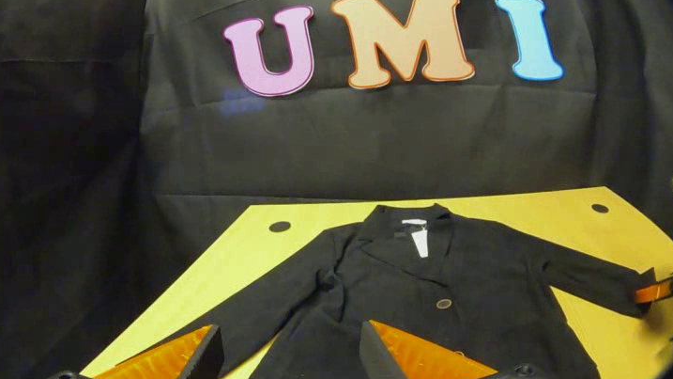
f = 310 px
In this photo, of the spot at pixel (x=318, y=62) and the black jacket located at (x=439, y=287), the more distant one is the spot at pixel (x=318, y=62).
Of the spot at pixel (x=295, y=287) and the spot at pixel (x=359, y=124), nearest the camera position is the spot at pixel (x=295, y=287).
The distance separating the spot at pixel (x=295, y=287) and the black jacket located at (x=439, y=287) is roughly 8.3 inches.
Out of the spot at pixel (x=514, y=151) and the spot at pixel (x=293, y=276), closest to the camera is the spot at pixel (x=293, y=276).
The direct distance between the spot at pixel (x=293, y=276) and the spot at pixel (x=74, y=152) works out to 26.9 inches.
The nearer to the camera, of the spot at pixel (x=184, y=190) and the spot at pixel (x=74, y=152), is the spot at pixel (x=74, y=152).
